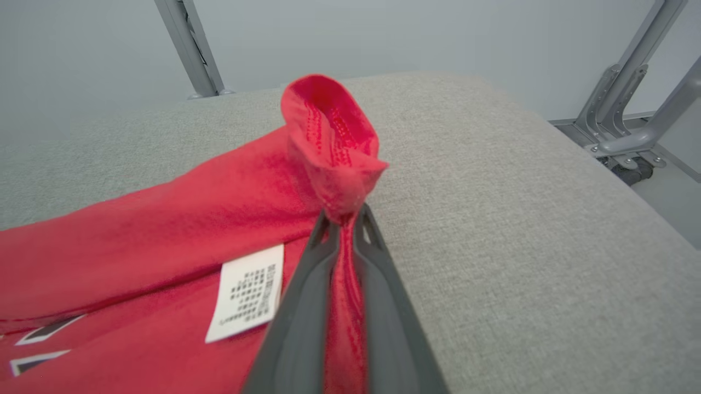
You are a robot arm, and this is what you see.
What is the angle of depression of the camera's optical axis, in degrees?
47
